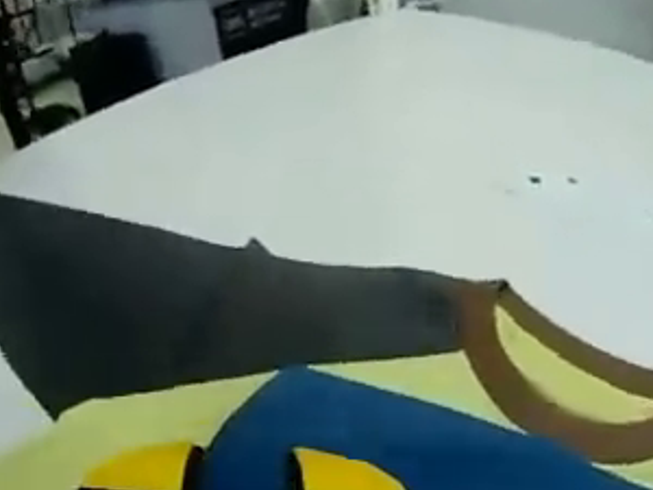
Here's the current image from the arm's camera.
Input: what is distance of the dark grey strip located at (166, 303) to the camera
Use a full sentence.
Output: Relative to the camera, the dark grey strip located at (166, 303) sits at a depth of 23.8 centimeters.
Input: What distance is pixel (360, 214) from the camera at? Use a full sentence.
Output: Along the camera's viewing axis, pixel (360, 214) is 30.0 centimeters out.
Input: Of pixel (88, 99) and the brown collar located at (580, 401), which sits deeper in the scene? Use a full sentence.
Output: Ranking pixel (88, 99) and the brown collar located at (580, 401) by depth, the farther comes out as pixel (88, 99).
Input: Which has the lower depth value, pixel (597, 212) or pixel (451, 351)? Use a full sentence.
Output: In this photo, of pixel (597, 212) and pixel (451, 351), the one closer to the camera is pixel (451, 351).
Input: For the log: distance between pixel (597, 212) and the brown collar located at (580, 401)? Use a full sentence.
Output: In the real scene, pixel (597, 212) and the brown collar located at (580, 401) are separated by 16.7 centimeters, point to point.
